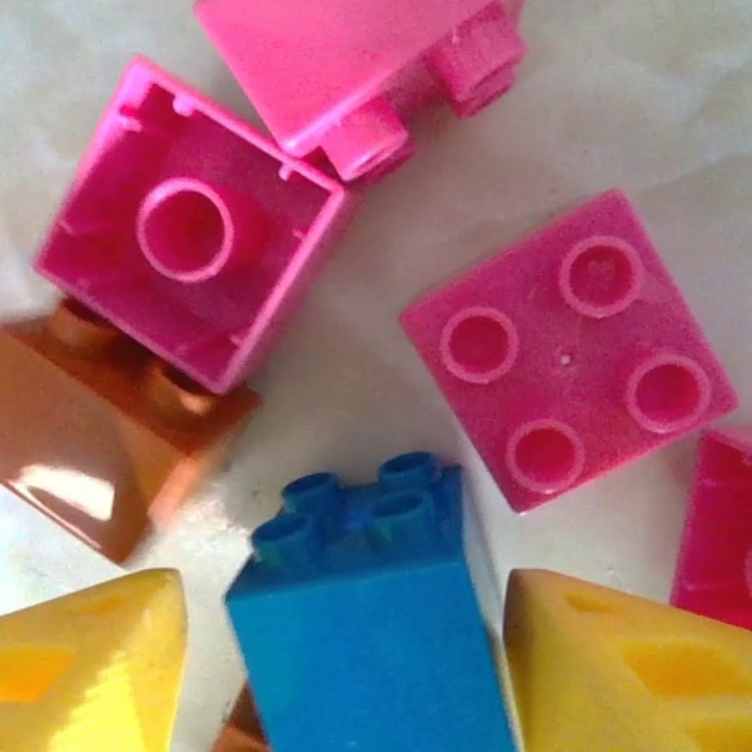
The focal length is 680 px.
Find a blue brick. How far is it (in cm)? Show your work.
Location: (368, 616)
Opposite edges: (242, 646), (476, 599)
Size in the image = √((476 − 242)² + (646 − 599)²) = 239 px
Real size ≈ 3.1 cm
Distance = focal length × real size / size in the image = 680 × 3.1 / 239 = 8.8 cm
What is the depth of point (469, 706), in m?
0.082
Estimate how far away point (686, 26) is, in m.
0.093
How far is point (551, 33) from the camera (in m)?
0.096
